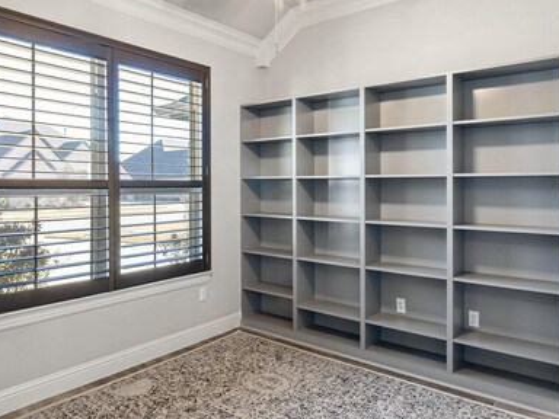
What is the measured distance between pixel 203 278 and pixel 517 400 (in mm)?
2589

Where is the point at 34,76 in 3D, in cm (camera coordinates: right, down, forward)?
(-154, -84, 285)

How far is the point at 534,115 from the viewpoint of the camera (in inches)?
105

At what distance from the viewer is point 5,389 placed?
281cm

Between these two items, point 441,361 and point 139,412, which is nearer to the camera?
point 139,412

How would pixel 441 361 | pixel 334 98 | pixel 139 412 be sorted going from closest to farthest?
1. pixel 139 412
2. pixel 441 361
3. pixel 334 98

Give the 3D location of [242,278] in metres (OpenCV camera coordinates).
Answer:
(-0.36, 0.68, 4.42)

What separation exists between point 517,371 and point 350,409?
50.4 inches

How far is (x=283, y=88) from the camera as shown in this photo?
4.41 meters

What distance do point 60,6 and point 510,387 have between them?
3.86 metres

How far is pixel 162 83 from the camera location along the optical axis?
366 cm

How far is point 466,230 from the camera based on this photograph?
10.6ft

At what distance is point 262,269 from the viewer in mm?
4534

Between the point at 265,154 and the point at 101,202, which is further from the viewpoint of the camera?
the point at 265,154

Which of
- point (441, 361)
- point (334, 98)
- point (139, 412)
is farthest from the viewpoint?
point (334, 98)

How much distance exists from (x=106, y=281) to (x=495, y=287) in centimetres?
276

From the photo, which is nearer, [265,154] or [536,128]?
[536,128]

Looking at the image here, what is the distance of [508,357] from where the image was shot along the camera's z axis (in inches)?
122

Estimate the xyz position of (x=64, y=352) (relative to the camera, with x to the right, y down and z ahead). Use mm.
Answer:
(-1460, 979, 3101)

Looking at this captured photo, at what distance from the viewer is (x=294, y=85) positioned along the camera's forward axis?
169 inches

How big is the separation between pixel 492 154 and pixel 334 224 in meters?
1.48

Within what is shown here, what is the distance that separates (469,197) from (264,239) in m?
2.06

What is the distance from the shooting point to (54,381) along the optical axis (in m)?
3.04
